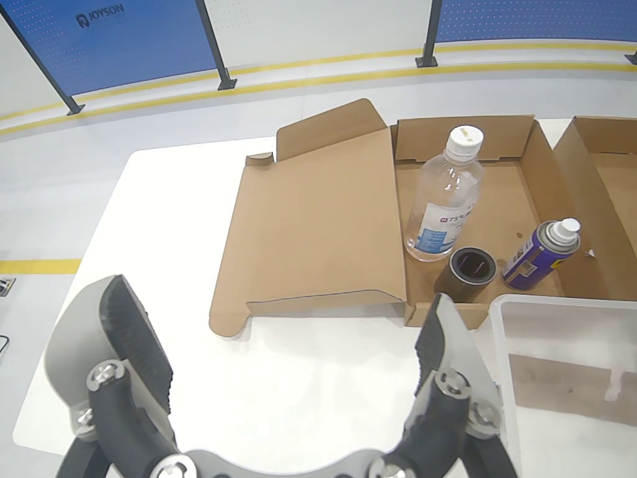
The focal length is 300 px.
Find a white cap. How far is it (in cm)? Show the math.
Pixel: (463, 144)
Edge pixels: (456, 161), (471, 126)
Size in pixels = √((471 − 456)² + (161 − 126)²) = 38 px
Actual size ≈ 3.4 cm
Depth = focal length × actual size / size in pixels = 300 × 3.4 / 38 = 26.8 cm
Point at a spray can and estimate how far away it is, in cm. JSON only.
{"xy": [554, 239], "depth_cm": 29.6}
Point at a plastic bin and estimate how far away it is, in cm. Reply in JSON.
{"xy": [562, 454], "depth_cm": 28.9}
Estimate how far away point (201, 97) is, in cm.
227.5
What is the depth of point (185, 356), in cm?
41.7
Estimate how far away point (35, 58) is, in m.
2.231
